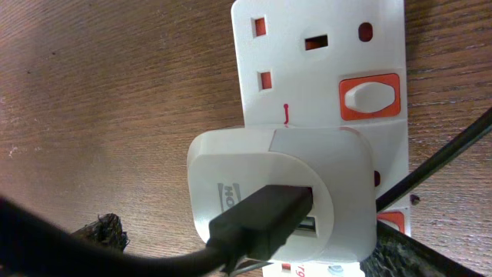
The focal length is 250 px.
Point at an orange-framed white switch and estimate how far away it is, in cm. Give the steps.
Pixel: (369, 95)
Endpoints: (340, 100), (399, 94)
Span in pixels = √((399 - 340)² + (100 - 94)²) = 59 px
Actual span ≈ 2.1 cm
Depth = focal length · actual span / span in pixels = 250 · 2.1 / 59 = 8.9 cm
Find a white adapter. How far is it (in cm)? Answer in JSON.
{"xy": [296, 168], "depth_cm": 7.3}
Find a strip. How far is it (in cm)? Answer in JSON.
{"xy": [319, 46], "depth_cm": 9.8}
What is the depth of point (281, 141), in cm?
7.8
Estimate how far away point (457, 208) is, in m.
0.108
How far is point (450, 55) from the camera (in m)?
0.101
